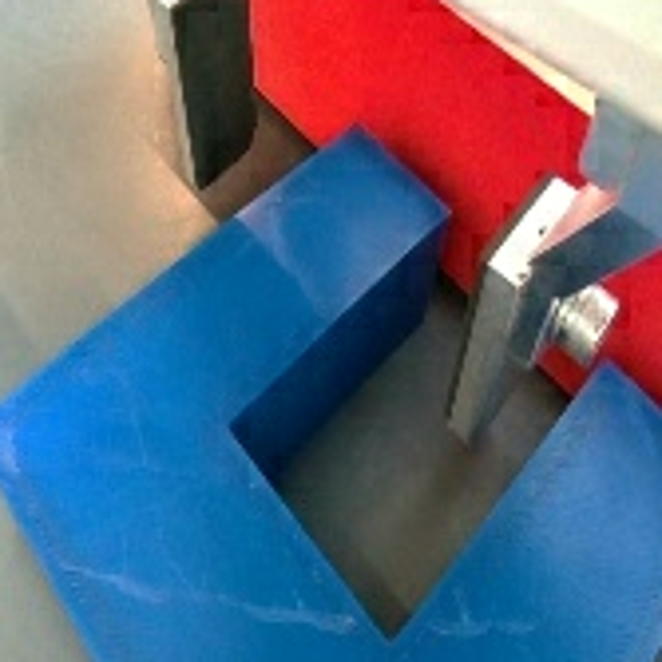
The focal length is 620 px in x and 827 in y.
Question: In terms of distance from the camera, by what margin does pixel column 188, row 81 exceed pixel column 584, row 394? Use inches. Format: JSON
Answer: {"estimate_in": 1.1}

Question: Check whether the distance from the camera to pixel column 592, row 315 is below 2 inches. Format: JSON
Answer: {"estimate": false}

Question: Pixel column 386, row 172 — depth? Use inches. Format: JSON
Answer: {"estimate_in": 5.7}

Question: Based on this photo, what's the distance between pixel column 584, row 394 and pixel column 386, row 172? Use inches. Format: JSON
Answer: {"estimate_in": 2.2}

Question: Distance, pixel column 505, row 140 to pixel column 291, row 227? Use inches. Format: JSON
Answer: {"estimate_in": 1.9}

